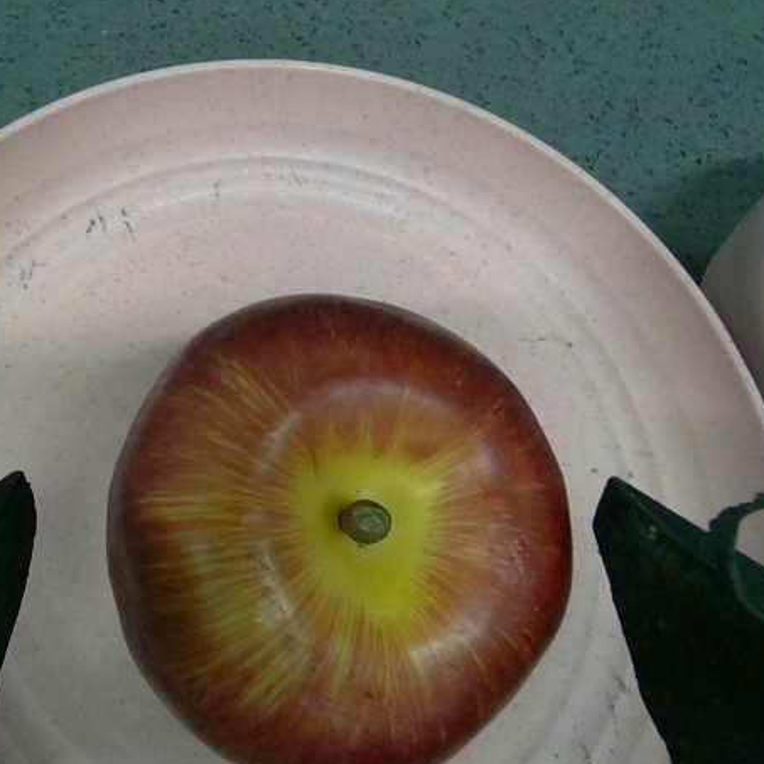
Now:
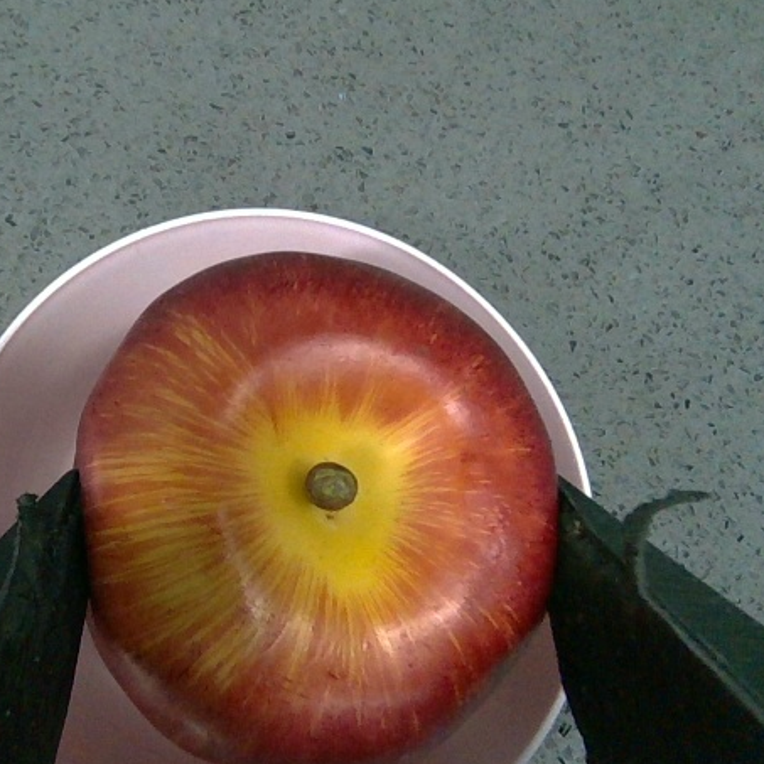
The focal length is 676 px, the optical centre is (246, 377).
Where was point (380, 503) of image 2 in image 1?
moved
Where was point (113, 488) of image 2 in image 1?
moved
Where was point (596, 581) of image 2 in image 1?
on the gripper
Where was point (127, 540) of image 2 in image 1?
moved
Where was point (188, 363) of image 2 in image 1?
moved
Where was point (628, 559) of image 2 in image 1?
on the gripper
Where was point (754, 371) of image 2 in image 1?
out of view
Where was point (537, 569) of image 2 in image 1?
on the gripper
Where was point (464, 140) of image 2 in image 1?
out of view
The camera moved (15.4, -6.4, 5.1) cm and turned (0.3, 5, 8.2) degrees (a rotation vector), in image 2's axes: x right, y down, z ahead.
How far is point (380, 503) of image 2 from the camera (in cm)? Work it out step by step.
Match in image 1: it moved, so can't triangulate
Depth by eye ≈ 8.5 cm
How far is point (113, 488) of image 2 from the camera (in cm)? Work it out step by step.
Match in image 1: it moved, so can't triangulate
Depth by eye ≈ 8.6 cm
